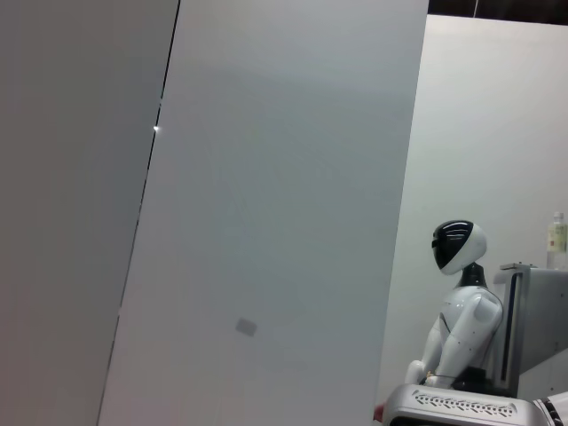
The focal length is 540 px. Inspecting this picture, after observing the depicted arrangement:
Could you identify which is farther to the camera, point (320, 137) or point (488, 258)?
point (488, 258)

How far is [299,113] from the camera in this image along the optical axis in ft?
2.782

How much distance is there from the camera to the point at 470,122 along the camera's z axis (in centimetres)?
291.6

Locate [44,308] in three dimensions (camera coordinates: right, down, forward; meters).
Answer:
(-0.271, 0.109, 0.635)

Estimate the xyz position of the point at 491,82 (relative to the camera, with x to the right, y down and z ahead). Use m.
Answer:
(1.150, -0.715, 2.945)

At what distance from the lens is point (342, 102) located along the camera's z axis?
844mm

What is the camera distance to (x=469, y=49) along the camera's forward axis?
298.7 cm

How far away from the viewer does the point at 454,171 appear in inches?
113.23

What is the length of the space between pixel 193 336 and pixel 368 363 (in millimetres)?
263

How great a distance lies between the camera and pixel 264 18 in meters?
0.874

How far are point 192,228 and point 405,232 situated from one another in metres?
2.146

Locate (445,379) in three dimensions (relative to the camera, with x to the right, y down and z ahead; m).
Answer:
(0.566, 0.558, 1.850)

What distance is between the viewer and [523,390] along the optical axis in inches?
76.11

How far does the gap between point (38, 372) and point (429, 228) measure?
2437 mm

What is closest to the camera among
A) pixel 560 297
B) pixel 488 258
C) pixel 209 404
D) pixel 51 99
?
pixel 51 99

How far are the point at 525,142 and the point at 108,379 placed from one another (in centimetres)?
266.0

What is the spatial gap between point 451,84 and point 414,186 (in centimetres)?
60.7

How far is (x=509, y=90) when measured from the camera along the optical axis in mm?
2929

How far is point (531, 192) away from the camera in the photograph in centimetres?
283.3

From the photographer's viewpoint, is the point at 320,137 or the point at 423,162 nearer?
the point at 320,137

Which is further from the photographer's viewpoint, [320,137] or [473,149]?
[473,149]

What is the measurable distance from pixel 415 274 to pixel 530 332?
2.919 ft

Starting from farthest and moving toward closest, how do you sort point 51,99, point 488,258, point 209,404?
point 488,258 → point 209,404 → point 51,99
